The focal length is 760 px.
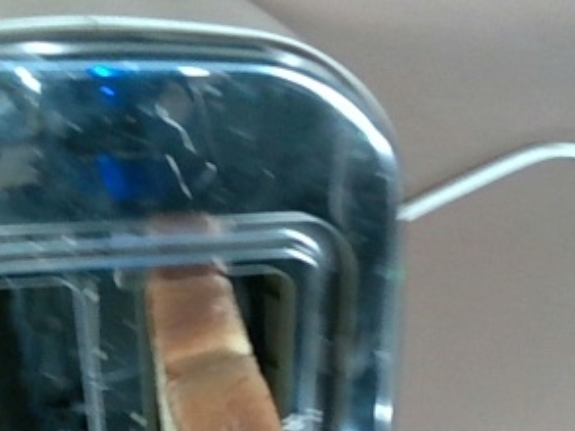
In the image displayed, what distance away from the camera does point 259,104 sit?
0.176m

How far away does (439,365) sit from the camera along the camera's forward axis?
0.434m

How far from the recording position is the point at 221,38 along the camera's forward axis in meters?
0.177

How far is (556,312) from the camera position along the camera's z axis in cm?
43.5

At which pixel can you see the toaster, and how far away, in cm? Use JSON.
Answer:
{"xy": [83, 316], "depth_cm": 18.6}

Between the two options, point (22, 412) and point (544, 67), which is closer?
point (22, 412)

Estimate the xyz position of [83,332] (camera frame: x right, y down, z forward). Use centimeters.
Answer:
(-5.1, 2.9, 18.7)

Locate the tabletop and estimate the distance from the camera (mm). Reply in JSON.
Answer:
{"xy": [542, 2], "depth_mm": 370}

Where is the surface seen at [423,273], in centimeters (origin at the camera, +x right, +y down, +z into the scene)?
(7.3, 3.2, 40.9)

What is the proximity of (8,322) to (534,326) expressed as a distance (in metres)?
0.324

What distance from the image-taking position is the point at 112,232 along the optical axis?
0.179 m

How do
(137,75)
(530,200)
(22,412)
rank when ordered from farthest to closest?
(530,200) > (22,412) > (137,75)

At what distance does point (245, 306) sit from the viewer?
20.7cm

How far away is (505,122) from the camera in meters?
0.388

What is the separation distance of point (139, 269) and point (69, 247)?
17 mm

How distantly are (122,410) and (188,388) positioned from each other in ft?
0.191

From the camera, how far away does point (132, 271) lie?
18.3cm

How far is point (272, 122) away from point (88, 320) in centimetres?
6.6

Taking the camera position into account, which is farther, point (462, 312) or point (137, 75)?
point (462, 312)
